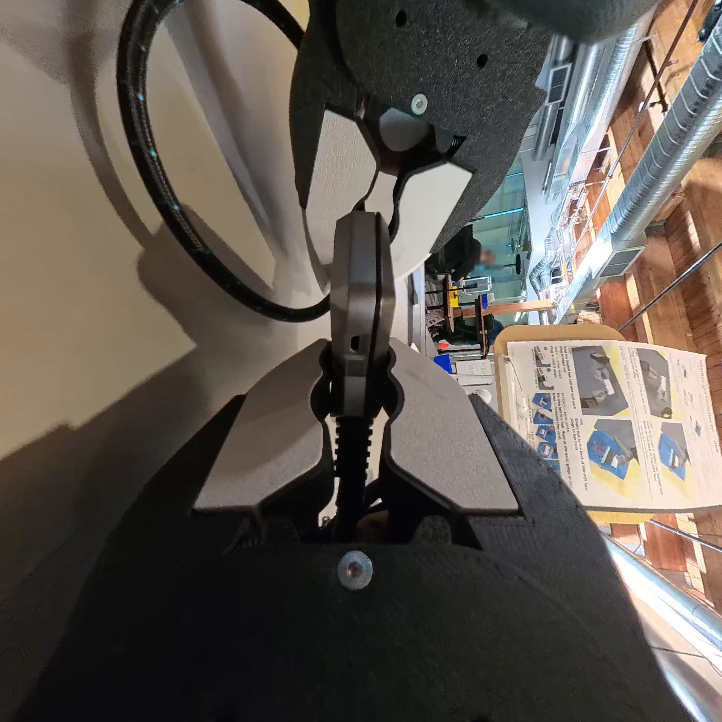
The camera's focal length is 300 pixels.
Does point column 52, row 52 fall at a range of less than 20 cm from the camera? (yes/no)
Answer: yes
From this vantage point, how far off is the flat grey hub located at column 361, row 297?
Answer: about 8.3 cm
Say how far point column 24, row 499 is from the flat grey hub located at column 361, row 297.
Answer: about 9.7 cm
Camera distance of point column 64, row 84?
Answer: about 8.6 cm
